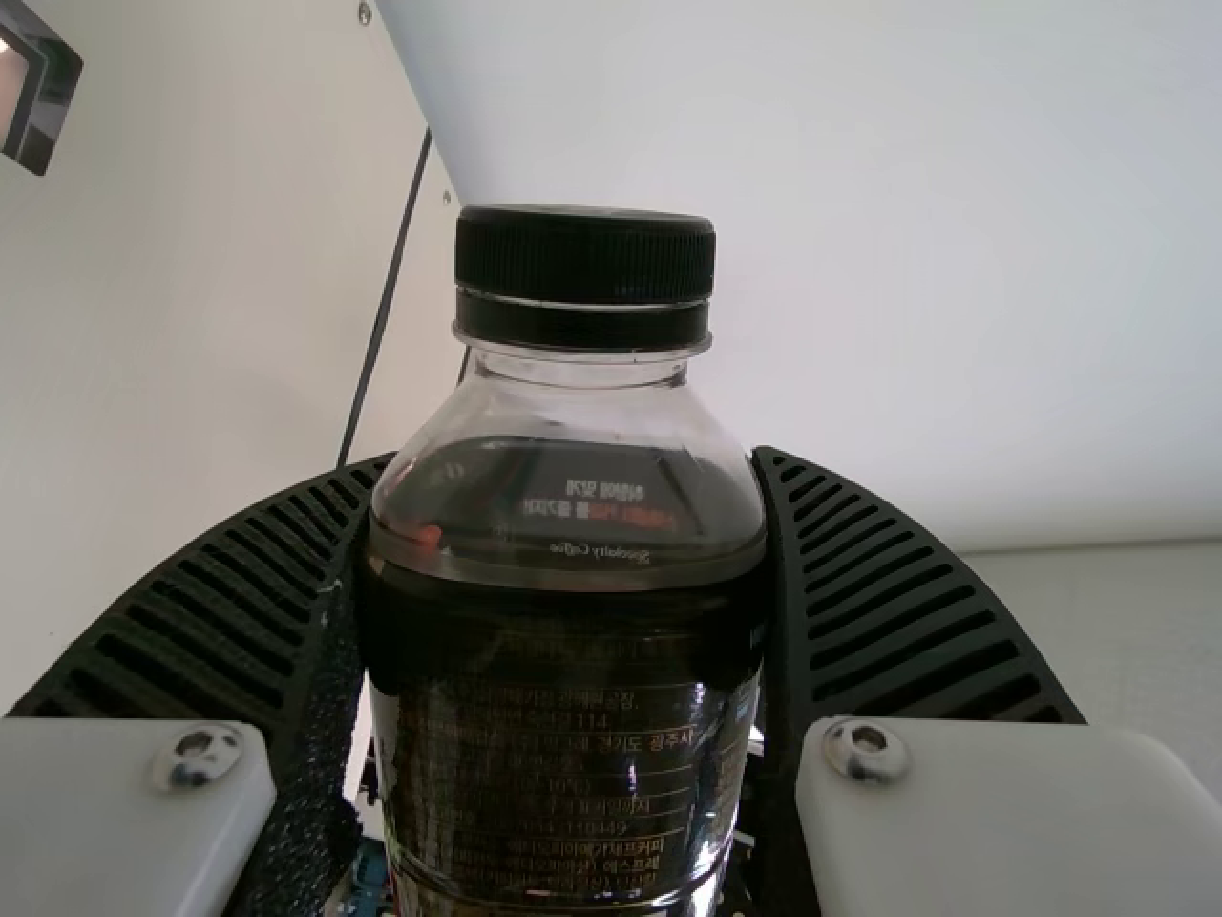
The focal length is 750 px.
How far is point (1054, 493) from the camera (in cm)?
115.3
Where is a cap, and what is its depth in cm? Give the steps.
Location: (569, 277)
Opposite edges: (581, 349), (587, 208)
Size in the image = √((587 - 581)² + (349 - 208)²) = 141 px
Actual size ≈ 1.8 cm
Distance = focal length × actual size / size in the image = 750 × 1.8 / 141 = 9.6 cm
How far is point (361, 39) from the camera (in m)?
0.529
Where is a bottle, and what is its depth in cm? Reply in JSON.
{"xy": [562, 602], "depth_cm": 9.0}
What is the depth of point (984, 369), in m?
0.873
